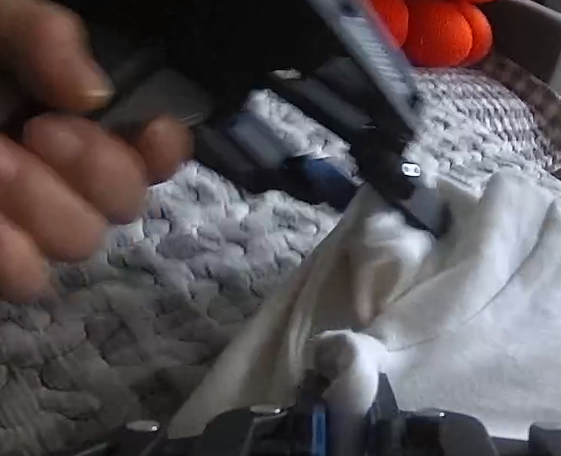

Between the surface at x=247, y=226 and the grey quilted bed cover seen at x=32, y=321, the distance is 12.2 cm.
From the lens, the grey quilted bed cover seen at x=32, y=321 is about 20.1 cm away.
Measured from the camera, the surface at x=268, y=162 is 24.0 cm away.
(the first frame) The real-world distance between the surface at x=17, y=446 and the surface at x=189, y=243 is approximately 12.9 cm.
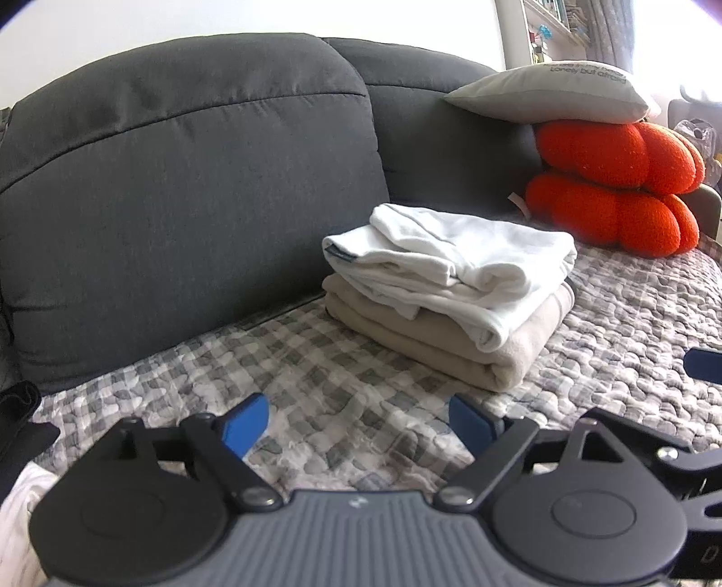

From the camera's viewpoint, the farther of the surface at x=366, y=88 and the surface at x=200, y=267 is the surface at x=366, y=88.
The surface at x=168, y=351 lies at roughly 33.2 cm from the camera.
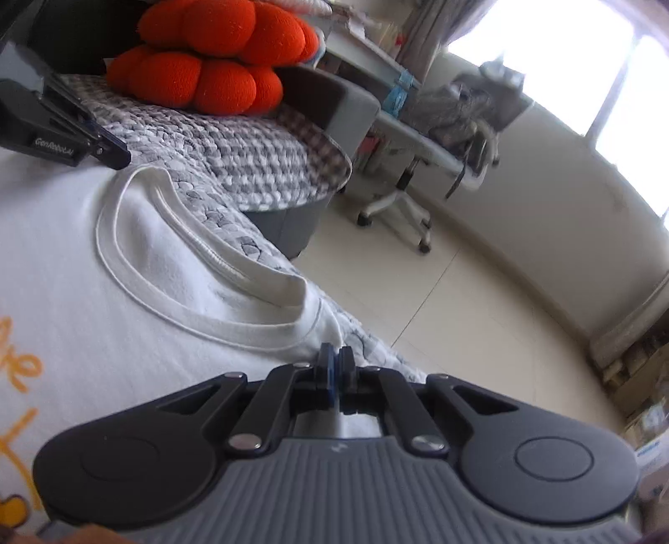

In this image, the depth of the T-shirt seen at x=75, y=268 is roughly 11.7 cm.
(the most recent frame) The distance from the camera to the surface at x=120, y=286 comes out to 12.5 cm.
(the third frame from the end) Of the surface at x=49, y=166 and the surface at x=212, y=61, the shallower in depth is the surface at x=49, y=166.
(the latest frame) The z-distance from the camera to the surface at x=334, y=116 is 55.8 cm.
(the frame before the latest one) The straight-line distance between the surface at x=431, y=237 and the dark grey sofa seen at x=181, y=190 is 27.1 cm.
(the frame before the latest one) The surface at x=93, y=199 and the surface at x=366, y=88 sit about 45.8 cm from each other.
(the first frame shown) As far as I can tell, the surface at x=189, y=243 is 26.5 cm from the camera.
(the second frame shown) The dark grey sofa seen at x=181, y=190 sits 31.7 cm from the camera.
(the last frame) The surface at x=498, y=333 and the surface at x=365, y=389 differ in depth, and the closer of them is the surface at x=365, y=389.
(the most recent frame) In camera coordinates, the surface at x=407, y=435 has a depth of 5.9 cm.
